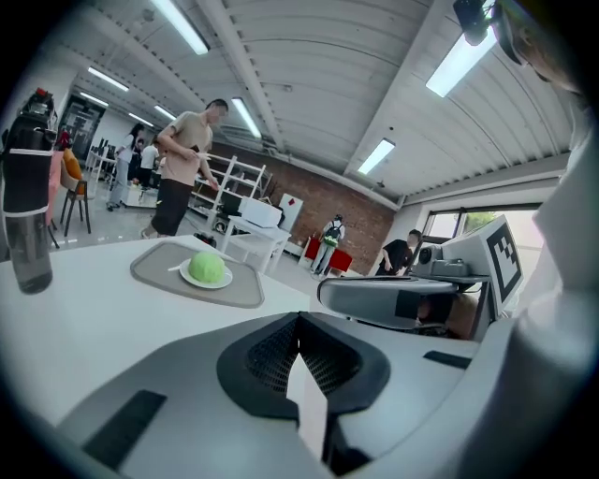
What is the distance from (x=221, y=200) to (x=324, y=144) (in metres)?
3.036

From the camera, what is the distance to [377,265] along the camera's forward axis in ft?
11.842

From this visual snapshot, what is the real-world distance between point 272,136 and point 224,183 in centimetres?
176.4

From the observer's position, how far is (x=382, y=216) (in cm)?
372.1

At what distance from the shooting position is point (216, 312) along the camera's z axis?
271 mm

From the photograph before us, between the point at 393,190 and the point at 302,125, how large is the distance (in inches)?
110.76

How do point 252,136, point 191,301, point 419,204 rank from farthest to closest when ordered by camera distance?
1. point 252,136
2. point 419,204
3. point 191,301

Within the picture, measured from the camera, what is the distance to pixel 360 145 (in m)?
2.063

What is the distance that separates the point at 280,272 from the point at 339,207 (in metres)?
2.450

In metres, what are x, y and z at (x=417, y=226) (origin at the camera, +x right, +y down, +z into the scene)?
(2.658, -0.316, 2.632)

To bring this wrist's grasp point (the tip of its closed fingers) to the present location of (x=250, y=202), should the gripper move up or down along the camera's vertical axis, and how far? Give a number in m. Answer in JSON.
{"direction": "up", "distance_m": 0.474}

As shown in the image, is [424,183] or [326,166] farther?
[326,166]

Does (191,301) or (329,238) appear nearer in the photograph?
(191,301)

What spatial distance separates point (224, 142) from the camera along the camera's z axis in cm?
378.5

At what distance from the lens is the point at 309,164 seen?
133.99 inches

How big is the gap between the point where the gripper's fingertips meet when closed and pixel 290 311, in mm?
340

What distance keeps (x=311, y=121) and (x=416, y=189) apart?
2.765 meters

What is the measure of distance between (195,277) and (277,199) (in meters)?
3.771

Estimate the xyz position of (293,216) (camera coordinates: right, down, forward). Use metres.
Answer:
(-0.152, -0.592, 3.392)

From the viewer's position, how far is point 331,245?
311.7 cm

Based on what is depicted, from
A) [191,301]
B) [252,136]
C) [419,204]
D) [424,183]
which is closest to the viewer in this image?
[191,301]

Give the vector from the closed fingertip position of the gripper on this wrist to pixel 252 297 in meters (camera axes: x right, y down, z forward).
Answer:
(-0.142, 0.108, 0.263)

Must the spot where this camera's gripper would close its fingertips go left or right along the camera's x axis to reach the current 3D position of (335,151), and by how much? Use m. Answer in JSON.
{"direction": "right", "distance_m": 0.817}

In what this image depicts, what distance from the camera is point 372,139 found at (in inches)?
78.63

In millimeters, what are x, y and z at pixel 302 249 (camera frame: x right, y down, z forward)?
(86, 237, 3922)

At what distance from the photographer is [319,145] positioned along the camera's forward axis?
9.567ft
